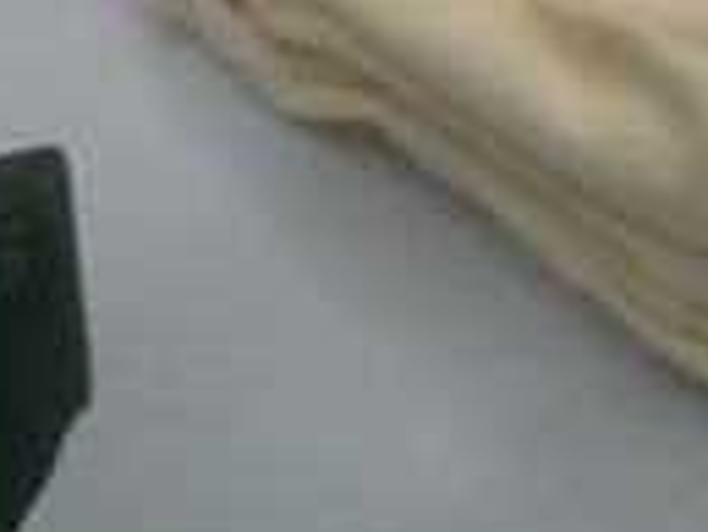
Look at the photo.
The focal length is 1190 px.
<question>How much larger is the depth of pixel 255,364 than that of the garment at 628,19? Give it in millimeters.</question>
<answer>30 millimetres</answer>
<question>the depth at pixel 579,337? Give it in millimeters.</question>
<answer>206 millimetres</answer>
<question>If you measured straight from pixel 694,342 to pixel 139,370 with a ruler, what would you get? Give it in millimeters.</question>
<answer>91 millimetres</answer>
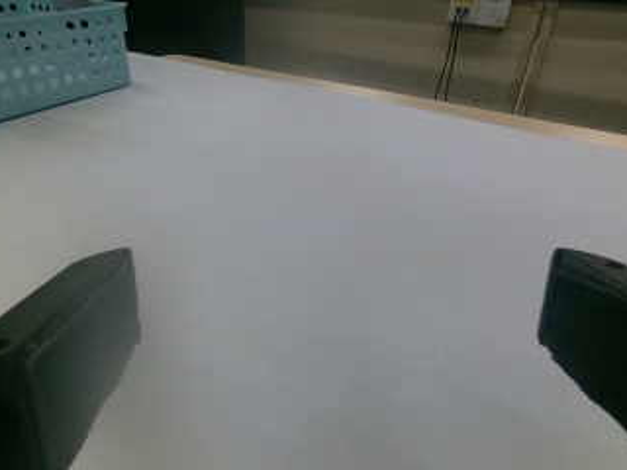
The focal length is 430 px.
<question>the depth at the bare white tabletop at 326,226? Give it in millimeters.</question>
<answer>247 millimetres</answer>
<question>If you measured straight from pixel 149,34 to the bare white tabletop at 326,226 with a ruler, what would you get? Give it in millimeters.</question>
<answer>1157 millimetres</answer>
